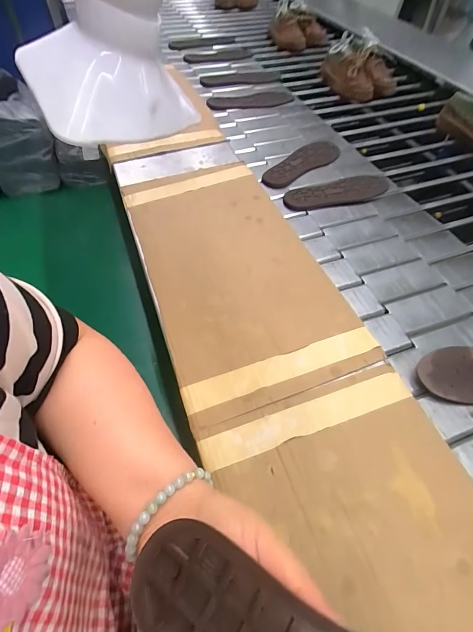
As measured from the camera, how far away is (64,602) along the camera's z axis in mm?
190

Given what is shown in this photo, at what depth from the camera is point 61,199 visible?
1801 millimetres

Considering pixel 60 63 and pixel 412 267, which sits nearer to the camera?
pixel 60 63

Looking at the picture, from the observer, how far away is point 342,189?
0.680 m

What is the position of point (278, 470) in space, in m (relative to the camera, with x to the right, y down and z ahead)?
(0.042, 0.156, 0.338)

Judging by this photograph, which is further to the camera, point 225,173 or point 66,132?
point 225,173

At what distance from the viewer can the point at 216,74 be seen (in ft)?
3.408

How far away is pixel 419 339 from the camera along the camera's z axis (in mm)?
487

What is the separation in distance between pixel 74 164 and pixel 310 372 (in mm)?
1817

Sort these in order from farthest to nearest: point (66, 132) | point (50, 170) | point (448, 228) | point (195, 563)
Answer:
point (50, 170) → point (448, 228) → point (66, 132) → point (195, 563)

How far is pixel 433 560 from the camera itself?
290mm

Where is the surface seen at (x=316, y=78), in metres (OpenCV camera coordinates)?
(0.246, -0.731, 1.028)

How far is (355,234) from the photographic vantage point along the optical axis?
61.7cm

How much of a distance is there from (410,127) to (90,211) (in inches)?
60.85

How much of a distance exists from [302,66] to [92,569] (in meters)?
1.346

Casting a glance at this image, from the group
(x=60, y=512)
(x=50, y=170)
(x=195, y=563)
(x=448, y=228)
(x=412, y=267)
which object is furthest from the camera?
(x=50, y=170)

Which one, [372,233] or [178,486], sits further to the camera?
[372,233]

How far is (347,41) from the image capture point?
3.351ft

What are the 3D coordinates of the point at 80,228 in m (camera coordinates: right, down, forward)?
(-0.868, -0.485, 1.856)

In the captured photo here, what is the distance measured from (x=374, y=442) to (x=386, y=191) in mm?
551

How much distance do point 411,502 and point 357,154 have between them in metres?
0.727

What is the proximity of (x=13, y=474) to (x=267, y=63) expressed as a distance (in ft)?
4.515

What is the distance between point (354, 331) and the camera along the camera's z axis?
43.3 centimetres
